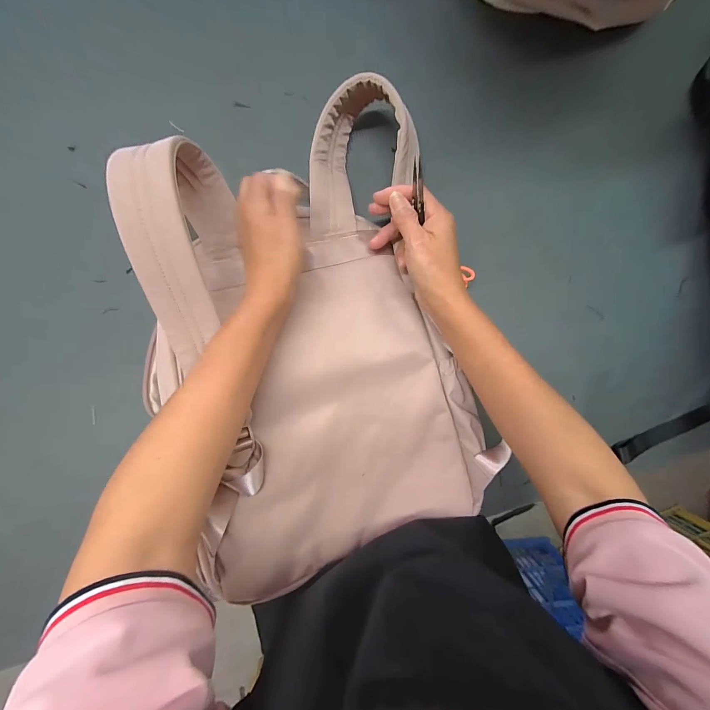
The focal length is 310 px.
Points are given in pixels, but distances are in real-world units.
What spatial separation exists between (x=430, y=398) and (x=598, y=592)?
0.617 ft

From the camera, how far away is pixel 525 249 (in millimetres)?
473

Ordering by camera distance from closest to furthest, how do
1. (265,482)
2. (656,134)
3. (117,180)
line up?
(117,180), (265,482), (656,134)

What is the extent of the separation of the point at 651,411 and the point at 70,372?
45.87 inches

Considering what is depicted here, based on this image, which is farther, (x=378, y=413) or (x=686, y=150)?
(x=686, y=150)

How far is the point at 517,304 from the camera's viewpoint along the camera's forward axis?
49.6 cm

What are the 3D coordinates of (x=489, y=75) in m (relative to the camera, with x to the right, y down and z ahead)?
(0.175, -0.364, 0.410)

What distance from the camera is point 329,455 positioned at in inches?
12.99

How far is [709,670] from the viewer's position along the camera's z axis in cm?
14.8

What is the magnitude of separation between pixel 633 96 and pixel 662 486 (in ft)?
5.82

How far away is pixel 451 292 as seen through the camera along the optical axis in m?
0.28

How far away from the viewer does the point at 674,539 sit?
0.672 ft

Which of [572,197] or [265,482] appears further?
[572,197]

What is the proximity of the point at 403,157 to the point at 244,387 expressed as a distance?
0.854ft

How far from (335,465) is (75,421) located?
3.076 feet

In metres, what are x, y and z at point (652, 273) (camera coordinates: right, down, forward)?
(0.388, -0.107, 0.411)

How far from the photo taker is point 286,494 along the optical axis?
31.7 centimetres

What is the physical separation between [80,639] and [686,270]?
0.68 meters

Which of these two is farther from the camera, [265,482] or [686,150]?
[686,150]

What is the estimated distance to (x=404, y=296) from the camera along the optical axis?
33.4cm

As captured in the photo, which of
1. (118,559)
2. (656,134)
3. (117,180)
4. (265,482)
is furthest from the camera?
(656,134)

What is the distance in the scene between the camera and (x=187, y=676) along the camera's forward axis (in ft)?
0.49

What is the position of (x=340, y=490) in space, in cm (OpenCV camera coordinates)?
(-1.5, 14.2, 33.0)
